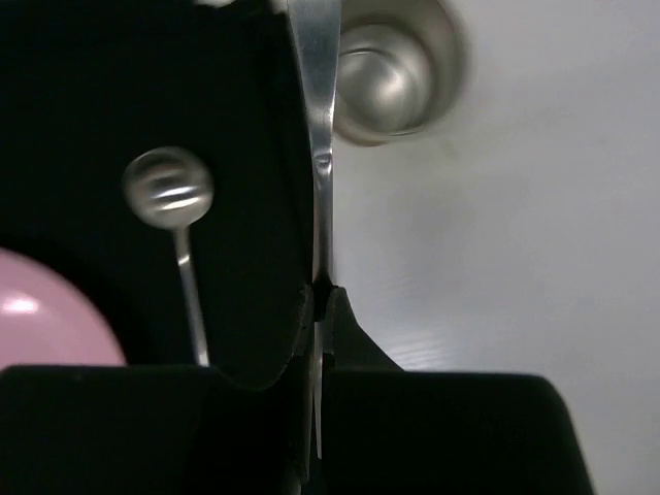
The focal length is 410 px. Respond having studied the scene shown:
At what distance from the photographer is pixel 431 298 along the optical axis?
11.63 inches

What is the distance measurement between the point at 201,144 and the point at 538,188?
0.240 meters

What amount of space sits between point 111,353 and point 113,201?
0.095 m

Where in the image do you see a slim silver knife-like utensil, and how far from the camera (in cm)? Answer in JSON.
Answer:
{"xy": [322, 155], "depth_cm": 12.4}

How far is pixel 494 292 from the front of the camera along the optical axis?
30.1 cm

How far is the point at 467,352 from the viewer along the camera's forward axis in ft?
0.994

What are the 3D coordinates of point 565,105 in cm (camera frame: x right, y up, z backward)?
(16.6, 10.2, -29.3)

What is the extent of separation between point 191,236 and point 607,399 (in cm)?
34.4

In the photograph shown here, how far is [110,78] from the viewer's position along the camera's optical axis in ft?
0.820

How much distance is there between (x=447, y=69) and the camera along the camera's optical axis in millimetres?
280

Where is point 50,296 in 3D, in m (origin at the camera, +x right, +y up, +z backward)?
(-0.177, -0.032, -0.245)

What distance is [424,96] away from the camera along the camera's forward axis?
0.280 metres

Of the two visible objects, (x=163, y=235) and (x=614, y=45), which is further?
(x=614, y=45)

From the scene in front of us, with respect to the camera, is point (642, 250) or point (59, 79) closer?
point (59, 79)

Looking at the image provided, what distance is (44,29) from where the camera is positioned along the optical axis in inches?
9.56

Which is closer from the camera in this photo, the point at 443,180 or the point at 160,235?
the point at 160,235

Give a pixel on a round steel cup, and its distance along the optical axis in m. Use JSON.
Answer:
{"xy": [397, 67], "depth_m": 0.276}

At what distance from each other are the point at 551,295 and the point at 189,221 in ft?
0.878

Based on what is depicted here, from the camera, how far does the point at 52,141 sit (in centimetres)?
25.0
